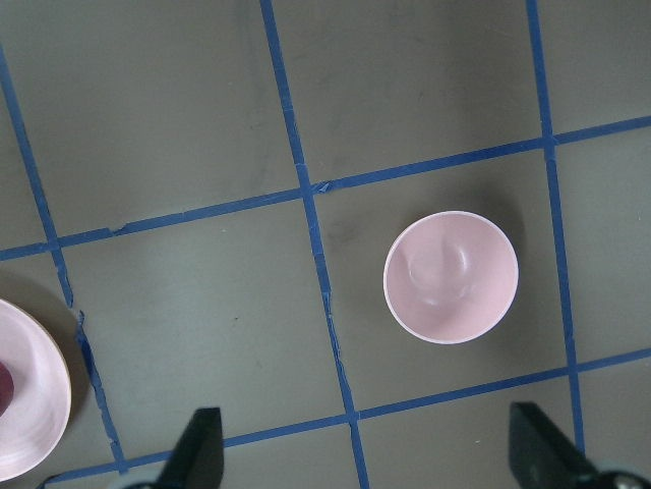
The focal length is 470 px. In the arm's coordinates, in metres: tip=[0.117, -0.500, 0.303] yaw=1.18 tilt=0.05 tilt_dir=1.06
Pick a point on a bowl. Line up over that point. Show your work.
Bowl: pixel (452, 276)
Spot straight below the gripper: (327, 271)
Offset right in the picture ≈ 0.122 m
Offset up in the picture ≈ -0.007 m
Picture right, in the arm's axes = (cos(yaw), sin(yaw)) = (cos(1.18), sin(1.18)) = (0.381, 0.925)
Picture up, in the arm's axes = (-sin(yaw), cos(yaw)) = (-0.925, 0.381)
Move = offset right · picture right + offset up · picture up = 0.122 · (0.381, 0.925) + (-0.007) · (-0.925, 0.381) = (0.053, 0.110) m
New position = tip + move = (0.117, -0.500) + (0.053, 0.110) = (0.170, -0.390) m
Distance to move = √(0.053² + 0.110²) = 0.122 m
Already lined up (within 0.02 m)? 0.122 ≥ 0.02, so no
